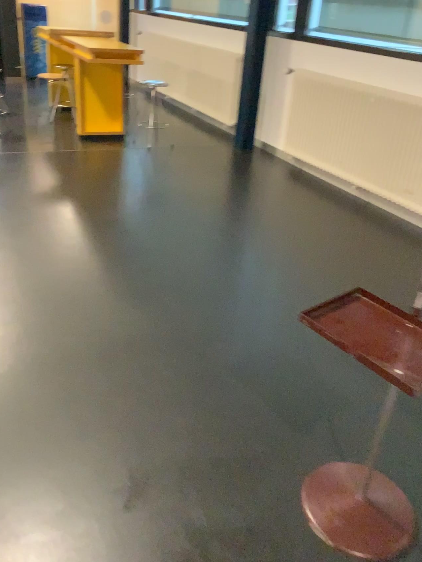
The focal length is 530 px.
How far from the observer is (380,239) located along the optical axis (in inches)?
141

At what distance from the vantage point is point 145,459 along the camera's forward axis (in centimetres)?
172

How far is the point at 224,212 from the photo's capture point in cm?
378

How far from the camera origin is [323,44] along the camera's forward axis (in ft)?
14.4

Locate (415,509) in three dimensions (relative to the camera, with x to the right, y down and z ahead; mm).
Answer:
(634, 708, 1648)

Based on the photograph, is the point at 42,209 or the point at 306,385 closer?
the point at 306,385

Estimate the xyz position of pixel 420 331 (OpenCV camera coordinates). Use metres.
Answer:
(0.50, 0.12, 1.27)

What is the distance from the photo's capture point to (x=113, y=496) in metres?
1.59

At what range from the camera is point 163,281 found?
9.18 ft

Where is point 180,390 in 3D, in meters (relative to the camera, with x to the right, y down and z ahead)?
(-0.12, 0.42, 2.04)

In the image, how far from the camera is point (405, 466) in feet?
5.88

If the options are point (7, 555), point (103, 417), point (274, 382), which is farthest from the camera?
point (274, 382)

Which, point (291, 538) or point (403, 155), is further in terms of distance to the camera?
point (403, 155)

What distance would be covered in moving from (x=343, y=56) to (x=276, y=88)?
844 mm

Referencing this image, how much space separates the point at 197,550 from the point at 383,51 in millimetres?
3767

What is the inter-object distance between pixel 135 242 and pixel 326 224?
1.40 metres

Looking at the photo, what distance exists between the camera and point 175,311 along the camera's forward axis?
254cm

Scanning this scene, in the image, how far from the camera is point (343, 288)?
9.46 feet

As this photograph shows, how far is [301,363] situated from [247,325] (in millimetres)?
336

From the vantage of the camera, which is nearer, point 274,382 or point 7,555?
point 7,555

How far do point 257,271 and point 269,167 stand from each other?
7.13 feet

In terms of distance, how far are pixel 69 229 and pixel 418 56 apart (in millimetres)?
2697

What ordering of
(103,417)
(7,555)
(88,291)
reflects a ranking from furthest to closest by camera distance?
(88,291) → (103,417) → (7,555)
